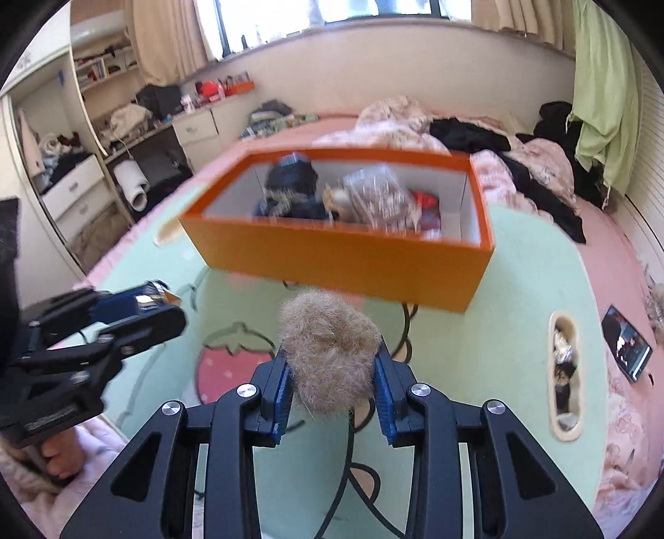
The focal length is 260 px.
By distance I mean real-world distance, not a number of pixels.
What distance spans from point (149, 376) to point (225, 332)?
8.5 cm

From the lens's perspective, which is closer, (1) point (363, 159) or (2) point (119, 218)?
(1) point (363, 159)

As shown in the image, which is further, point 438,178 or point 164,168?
point 164,168

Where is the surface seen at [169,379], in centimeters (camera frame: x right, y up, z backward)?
(-12.9, -8.1, -16.3)

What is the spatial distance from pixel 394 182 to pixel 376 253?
3.01 inches

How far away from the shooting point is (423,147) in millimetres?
538

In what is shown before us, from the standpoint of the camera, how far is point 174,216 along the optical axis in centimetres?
33.1

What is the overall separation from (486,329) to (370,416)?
10.1 cm

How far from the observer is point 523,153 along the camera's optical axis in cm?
60.6

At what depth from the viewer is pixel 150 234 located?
1.029 feet

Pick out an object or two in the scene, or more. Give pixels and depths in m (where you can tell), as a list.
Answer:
- phone (627, 348)
- table (519, 332): 0.148 m
- tan fur ball (331, 350): 0.093 m

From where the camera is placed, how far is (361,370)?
0.295 feet

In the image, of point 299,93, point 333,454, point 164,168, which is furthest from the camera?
point 164,168

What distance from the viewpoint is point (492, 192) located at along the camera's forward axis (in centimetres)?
41.1

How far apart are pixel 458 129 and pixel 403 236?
0.795m

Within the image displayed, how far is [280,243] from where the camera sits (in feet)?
0.544

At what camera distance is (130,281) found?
0.825 ft

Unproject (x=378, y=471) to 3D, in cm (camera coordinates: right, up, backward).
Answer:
(2.7, -10.8, -11.1)
